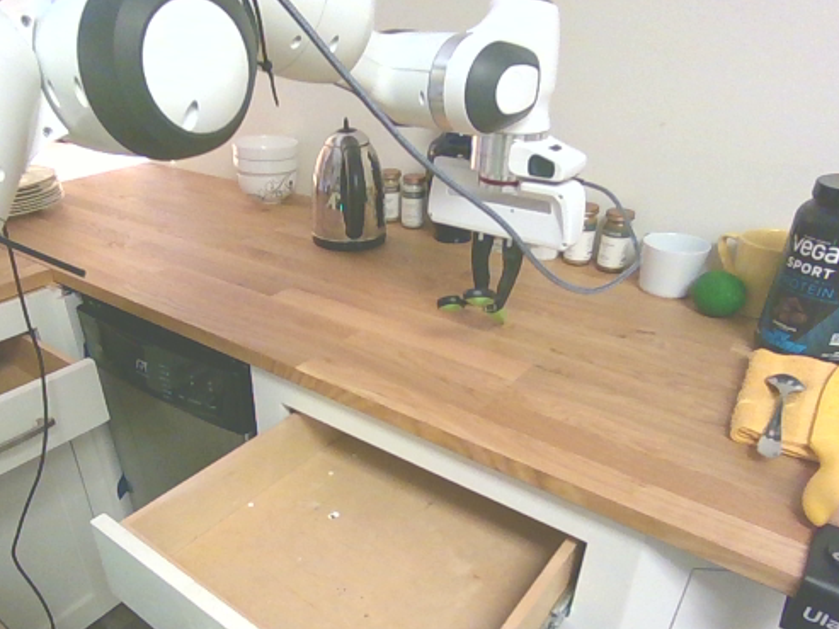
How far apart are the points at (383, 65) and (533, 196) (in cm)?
22.3
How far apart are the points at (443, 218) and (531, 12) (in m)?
0.251
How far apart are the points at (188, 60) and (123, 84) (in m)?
0.036
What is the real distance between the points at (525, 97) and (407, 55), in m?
0.127
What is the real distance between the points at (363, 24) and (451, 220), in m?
0.376
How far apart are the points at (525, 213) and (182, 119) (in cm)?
51.1
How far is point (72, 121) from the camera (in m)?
0.390
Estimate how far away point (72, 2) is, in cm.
34.6
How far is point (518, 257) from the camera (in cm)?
81.3
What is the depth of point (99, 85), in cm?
34.3
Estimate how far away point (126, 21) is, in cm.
32.5
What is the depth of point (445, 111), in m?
0.656
